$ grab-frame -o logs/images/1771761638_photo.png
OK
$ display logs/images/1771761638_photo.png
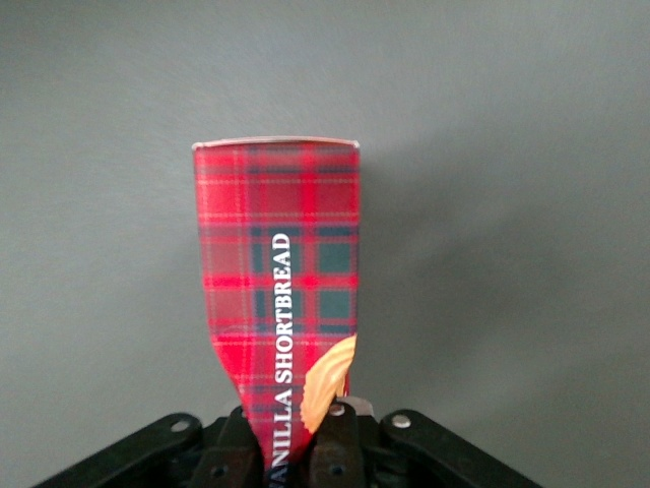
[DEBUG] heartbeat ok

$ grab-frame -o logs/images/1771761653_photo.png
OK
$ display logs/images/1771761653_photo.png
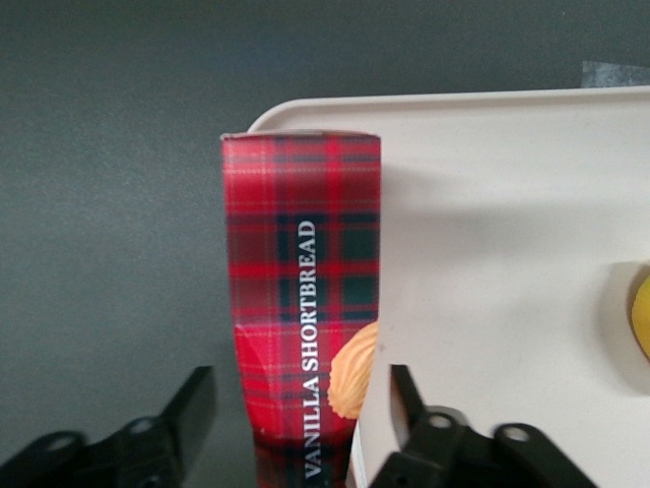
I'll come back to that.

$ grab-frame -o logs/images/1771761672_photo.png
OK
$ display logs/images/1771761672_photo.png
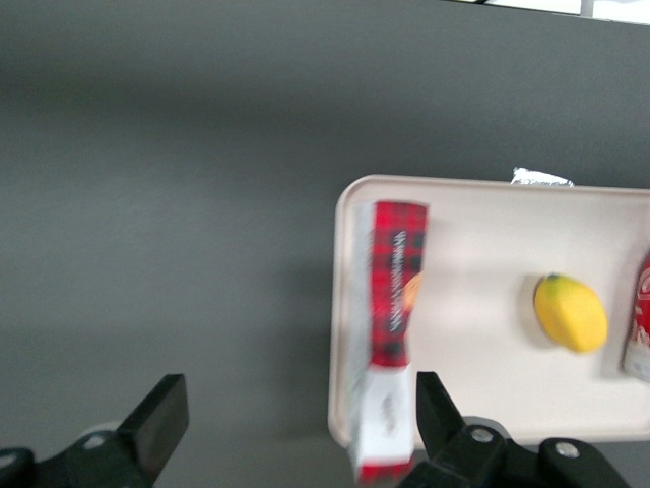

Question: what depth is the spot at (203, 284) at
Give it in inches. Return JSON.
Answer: {"estimate_in": 14.5}

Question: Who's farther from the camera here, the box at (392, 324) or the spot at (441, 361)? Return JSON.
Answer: {"estimate": "spot at (441, 361)"}

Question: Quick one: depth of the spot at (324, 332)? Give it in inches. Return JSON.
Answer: {"estimate_in": 15.2}

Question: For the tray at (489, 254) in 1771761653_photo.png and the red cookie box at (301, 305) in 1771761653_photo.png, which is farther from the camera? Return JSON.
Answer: {"estimate": "tray"}

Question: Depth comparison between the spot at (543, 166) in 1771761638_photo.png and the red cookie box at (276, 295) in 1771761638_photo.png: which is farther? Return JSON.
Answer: {"estimate": "spot at (543, 166) in 1771761638_photo.png"}

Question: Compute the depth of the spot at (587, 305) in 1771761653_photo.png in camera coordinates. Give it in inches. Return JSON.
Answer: {"estimate_in": 8.7}

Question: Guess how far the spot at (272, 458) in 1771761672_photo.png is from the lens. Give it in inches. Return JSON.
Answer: {"estimate_in": 15.3}

